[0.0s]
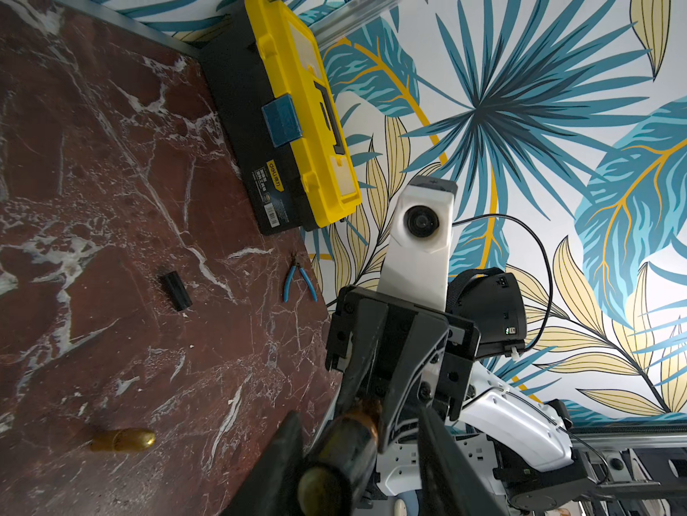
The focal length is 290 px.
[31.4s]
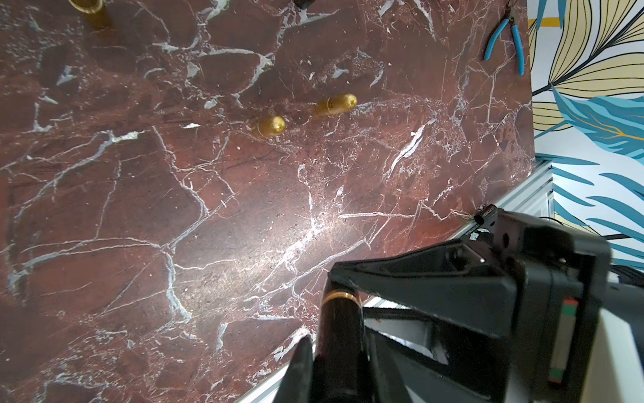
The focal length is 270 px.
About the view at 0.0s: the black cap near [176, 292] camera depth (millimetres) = 393
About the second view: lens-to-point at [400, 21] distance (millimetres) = 366
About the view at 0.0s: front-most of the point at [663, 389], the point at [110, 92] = point at [110, 92]
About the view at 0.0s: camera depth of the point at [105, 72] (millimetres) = 384
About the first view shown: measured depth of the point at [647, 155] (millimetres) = 499
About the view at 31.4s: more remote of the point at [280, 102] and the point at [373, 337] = point at [280, 102]
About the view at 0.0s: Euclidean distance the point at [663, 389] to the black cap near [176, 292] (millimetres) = 976
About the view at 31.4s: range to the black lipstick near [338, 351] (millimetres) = 87
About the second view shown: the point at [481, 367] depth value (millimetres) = 117
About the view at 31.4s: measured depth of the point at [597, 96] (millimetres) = 497
